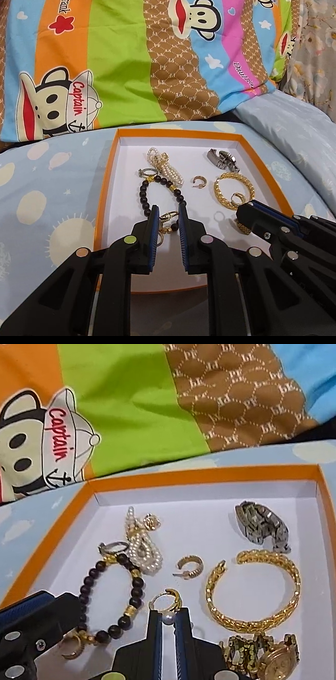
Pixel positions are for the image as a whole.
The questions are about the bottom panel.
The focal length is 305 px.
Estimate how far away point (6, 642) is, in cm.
9.7
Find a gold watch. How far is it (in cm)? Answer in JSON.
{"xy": [270, 655], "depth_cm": 13.0}
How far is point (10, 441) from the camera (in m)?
0.374
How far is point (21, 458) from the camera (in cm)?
38.0
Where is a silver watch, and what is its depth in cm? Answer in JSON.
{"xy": [261, 520], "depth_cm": 20.6}
